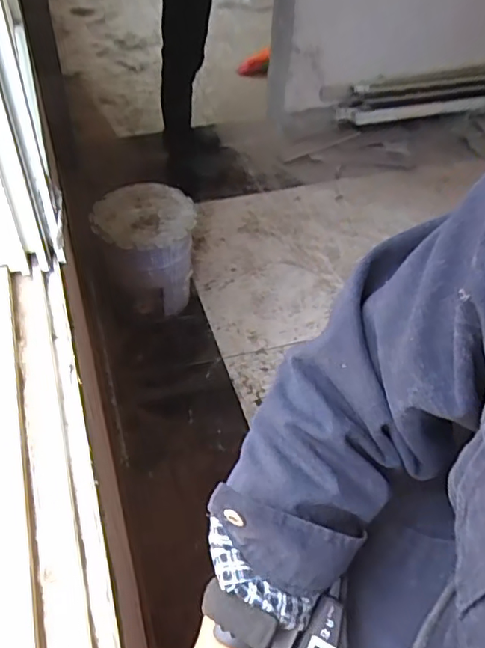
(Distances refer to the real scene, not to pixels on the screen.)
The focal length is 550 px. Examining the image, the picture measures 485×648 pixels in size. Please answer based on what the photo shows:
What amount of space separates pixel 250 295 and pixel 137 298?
0.387m

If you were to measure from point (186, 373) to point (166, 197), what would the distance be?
49.9 centimetres

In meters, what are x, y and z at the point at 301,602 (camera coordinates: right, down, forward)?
(0.037, 0.175, 0.336)

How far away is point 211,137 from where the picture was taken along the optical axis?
2221mm

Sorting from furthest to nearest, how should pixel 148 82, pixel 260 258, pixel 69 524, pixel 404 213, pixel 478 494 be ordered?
1. pixel 148 82
2. pixel 404 213
3. pixel 260 258
4. pixel 69 524
5. pixel 478 494

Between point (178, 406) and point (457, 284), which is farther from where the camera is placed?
point (178, 406)

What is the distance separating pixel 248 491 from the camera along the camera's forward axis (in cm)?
34.6

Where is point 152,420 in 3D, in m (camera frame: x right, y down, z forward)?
(-0.248, 0.263, 1.464)

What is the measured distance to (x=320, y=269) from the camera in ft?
6.241

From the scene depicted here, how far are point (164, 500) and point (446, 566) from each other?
1038mm

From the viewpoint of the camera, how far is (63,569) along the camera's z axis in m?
0.474

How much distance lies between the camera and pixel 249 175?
2185 millimetres

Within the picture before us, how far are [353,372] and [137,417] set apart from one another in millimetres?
1197

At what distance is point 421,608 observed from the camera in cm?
36.9

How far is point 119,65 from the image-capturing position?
261.3 cm

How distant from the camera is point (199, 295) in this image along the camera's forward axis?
175.9 centimetres

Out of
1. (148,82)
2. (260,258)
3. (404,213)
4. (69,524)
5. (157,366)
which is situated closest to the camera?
(69,524)

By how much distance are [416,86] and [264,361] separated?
57.88 inches

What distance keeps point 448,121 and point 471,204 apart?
235.9 centimetres

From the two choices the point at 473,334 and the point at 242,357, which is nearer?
the point at 473,334

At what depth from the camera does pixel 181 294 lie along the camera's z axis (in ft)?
5.417

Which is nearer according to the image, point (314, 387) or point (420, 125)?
point (314, 387)

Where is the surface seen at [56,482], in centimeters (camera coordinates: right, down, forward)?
(-18.9, 16.0, 53.1)
